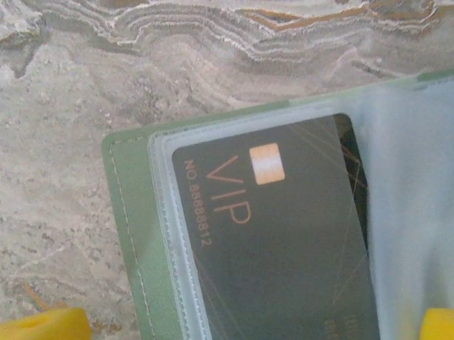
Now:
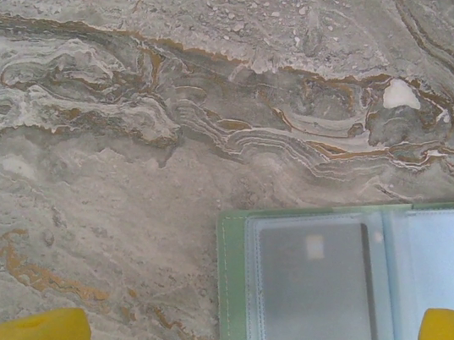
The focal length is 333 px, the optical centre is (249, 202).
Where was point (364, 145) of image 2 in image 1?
[329, 5]
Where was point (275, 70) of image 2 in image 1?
out of view
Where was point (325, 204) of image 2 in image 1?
[275, 99]
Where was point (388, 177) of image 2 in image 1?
[372, 47]
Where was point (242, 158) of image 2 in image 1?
[138, 48]
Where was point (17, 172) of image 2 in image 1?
out of view
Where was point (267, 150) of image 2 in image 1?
[176, 31]
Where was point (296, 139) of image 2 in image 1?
[219, 8]
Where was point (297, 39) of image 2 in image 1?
out of view
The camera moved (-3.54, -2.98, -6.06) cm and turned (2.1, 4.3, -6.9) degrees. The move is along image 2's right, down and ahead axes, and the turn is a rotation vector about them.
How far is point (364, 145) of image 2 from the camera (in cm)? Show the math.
In image 1: (329, 5)
Lens distortion: small
With the camera's turn undone = (329, 5) rotated by (-2.1, -4.3, 6.9) degrees = (323, 33)
Disparity in y = 33 - 145 = -112 px
Pixels from centre = 33 - 202 = -169 px
Depth = (focal length × move down - pixels from centre × move ahead) / disparity = (333 × (-2.98) - (-169) × (-6.06)) / (-112) = (-992.34 - 1024.14) / (-112) = -2016.48 / (-112) = 18.0 cm
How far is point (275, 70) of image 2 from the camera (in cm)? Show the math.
In image 1: out of view, so can't triangulate
Depth ≈ 17.8 cm
